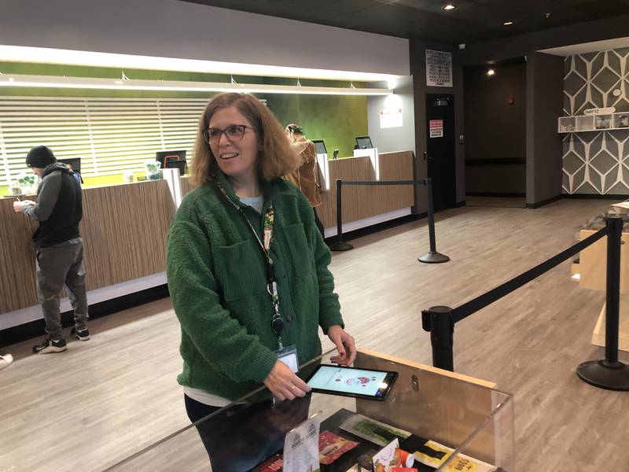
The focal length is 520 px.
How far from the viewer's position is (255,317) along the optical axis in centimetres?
131

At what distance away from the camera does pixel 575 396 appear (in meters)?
2.74

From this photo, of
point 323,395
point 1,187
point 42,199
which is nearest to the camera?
point 323,395

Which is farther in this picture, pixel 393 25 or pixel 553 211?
pixel 553 211

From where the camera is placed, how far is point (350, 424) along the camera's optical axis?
129cm

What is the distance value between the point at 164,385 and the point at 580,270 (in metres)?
2.64

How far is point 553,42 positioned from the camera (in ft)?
26.8

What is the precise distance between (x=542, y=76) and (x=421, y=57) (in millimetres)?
2115

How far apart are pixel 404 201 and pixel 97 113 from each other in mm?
4682

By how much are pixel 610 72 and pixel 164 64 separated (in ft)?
24.7

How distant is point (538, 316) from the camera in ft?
12.8

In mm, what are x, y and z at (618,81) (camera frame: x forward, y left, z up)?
(8719, -5142, 2614)

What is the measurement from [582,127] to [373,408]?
366 inches

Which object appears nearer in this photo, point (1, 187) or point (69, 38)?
point (69, 38)

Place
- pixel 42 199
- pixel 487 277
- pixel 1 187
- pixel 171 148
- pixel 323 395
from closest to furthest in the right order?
1. pixel 323 395
2. pixel 42 199
3. pixel 487 277
4. pixel 1 187
5. pixel 171 148

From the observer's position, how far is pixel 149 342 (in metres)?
3.87

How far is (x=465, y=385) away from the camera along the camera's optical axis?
3.87 feet

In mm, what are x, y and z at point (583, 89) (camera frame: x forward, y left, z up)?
(9164, -4789, 2608)

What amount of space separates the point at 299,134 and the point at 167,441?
4.53 m

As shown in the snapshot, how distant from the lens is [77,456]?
8.11 ft

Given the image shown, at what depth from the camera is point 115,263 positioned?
4625 mm

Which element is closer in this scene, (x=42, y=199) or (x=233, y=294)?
(x=233, y=294)

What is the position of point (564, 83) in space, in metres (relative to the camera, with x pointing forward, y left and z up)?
(9.38, -4.54, 2.77)
